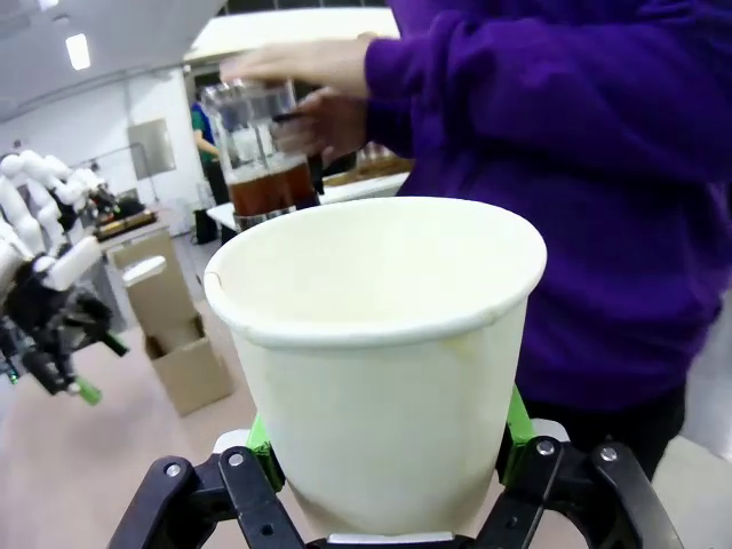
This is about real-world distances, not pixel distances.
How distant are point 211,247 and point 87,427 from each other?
4353mm

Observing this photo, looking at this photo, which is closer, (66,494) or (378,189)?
(66,494)

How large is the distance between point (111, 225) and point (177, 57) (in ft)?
15.017

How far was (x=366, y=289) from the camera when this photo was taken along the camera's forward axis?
14.3 cm

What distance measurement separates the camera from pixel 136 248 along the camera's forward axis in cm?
50.1

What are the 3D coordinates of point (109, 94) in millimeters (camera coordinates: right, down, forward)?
(-3733, -2770, 4780)

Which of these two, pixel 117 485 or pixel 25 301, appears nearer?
pixel 25 301

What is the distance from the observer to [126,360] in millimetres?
666

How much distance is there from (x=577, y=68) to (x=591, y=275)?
0.494ft

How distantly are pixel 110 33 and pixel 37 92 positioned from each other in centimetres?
188.1

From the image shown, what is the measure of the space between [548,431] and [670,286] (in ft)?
0.734

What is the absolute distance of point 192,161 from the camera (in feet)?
18.953

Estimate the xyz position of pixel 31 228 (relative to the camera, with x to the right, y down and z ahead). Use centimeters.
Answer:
(-161.4, -27.4, 152.8)

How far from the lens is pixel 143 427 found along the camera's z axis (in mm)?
485

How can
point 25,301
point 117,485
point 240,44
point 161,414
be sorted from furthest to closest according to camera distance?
1. point 240,44
2. point 161,414
3. point 117,485
4. point 25,301

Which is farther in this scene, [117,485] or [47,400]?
[47,400]

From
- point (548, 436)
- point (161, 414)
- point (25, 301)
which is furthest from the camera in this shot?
point (161, 414)

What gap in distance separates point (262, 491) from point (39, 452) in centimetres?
61.5

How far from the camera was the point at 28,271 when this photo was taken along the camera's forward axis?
340 mm

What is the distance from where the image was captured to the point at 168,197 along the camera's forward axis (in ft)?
18.815

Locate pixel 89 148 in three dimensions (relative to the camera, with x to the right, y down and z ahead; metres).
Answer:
(-3.994, -1.978, 4.851)

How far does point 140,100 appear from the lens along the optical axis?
5.071 metres

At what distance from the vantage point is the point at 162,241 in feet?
1.709
